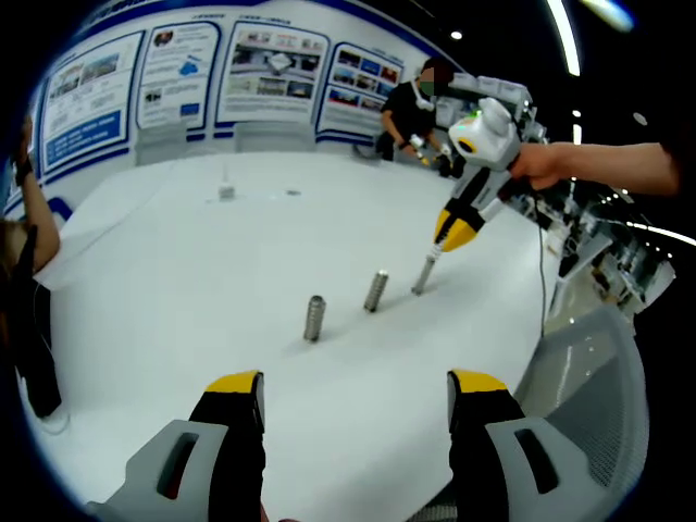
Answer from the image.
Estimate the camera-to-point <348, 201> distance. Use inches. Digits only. 22.5
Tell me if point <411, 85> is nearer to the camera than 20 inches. no
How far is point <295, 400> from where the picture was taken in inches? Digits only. 6.7
